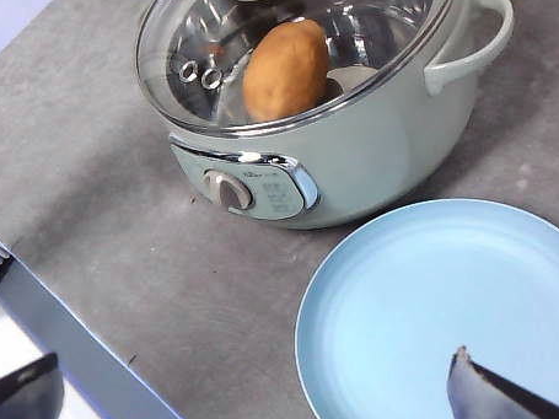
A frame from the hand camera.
Sideways distance, fingertips to the knob near (227, 192)? In mm, please. No need to be exact. Use signs: + is right. -21
Sideways distance, fingertips to the potato near (285, 79)? In mm, please. No need to be exact. Positive means right. 21
Sideways distance, fingertips to the light-blue plate near (437, 275)? In mm, please. No need to be exact. Use signs: + is right. 130
From the camera, how far is the light-blue plate near (437, 275)? In mm, please. No need to be exact. 399
So how far away from us is the knob near (227, 192) in this picture? In mm, please. No need to be exact. 401
Along the line the hand is pointing, how far ahead of the fingertips does the potato near (285, 79) lie? In mm, please. No need to be exact. 321
Measure how far the potato near (285, 79) sits above or below the gripper's centerline in the wrist view. In mm, please. No need to be exact. Use signs: + is up. 49
